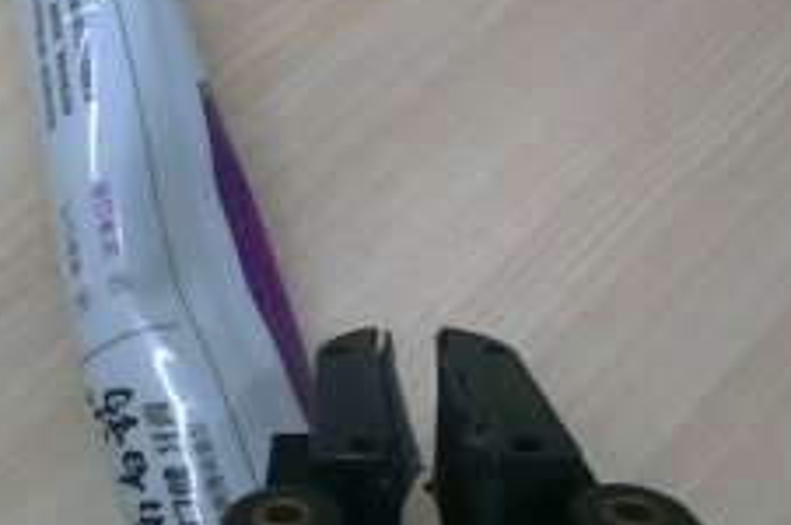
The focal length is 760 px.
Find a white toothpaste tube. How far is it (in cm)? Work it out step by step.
Location: (197, 383)
Edges: (64, 270), (255, 210)
Size in pixels = √((255 - 64)² + (270 - 210)²) = 200 px
Physical size ≈ 3.3 cm
Depth = focal length × physical size / size in pixels = 760 × 3.3 / 200 = 12.5 cm
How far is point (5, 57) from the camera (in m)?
0.164
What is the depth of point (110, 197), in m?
0.121
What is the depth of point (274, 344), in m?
0.114
